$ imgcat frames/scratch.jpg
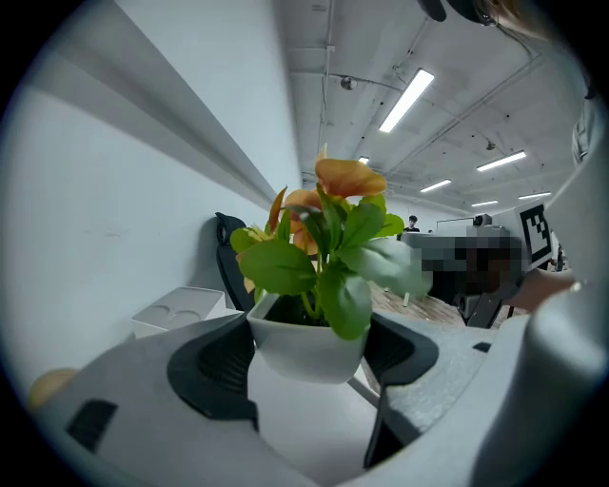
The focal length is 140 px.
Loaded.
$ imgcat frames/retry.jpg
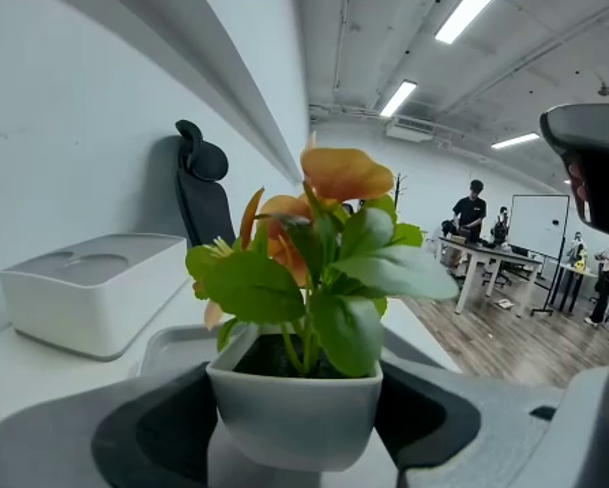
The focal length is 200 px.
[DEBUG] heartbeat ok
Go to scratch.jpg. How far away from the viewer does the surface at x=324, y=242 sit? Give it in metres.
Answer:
0.091 metres
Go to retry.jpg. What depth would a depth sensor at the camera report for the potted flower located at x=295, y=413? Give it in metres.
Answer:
0.075 metres
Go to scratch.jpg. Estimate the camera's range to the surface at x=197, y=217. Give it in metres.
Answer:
0.584 metres
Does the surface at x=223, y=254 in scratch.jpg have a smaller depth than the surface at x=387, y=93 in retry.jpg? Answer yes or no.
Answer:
yes
